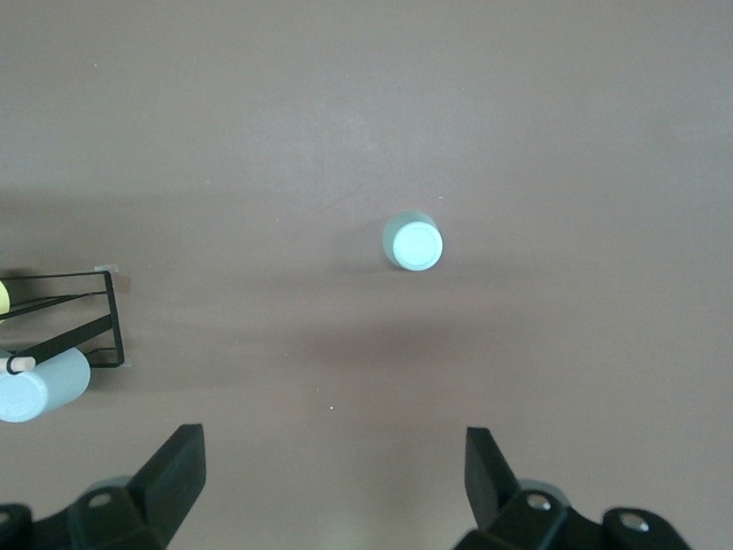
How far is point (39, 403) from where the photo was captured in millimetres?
464

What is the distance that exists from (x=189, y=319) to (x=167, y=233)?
0.12 m

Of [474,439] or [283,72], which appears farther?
[283,72]

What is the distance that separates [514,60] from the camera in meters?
0.55

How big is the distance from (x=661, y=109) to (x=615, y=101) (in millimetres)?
60

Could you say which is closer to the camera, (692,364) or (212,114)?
(212,114)

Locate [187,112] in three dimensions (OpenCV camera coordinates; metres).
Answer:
(-0.229, -0.206, 0.553)

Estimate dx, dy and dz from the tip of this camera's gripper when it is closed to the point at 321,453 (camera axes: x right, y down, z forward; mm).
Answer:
(-58, 194, 472)

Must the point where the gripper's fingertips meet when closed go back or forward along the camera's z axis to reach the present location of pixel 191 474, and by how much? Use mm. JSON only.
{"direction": "back", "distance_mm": 24}

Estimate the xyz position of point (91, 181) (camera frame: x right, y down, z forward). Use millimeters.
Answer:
(-359, -123, 566)

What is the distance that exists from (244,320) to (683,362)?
0.61 metres

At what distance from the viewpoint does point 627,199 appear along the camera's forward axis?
0.58m

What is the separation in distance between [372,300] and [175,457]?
475mm

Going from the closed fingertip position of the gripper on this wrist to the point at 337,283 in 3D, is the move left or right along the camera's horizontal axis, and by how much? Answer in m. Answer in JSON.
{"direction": "left", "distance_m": 0.032}

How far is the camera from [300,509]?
65.1 centimetres

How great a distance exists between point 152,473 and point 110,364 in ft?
1.88

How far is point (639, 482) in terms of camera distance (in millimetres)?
649

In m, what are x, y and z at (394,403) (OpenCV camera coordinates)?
(0.035, 0.179, 0.624)

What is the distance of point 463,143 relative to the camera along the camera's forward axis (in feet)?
1.85

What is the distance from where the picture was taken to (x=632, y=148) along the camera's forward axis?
567 mm

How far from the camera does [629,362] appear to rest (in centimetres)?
61.7

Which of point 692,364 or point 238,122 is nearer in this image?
point 238,122

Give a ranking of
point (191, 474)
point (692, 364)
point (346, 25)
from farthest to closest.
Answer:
point (692, 364), point (346, 25), point (191, 474)

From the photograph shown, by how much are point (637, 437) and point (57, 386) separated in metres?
0.76

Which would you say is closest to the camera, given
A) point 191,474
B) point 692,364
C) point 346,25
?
point 191,474

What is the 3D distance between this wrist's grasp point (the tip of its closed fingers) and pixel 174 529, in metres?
0.06

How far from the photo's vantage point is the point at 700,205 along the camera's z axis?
58.0 cm
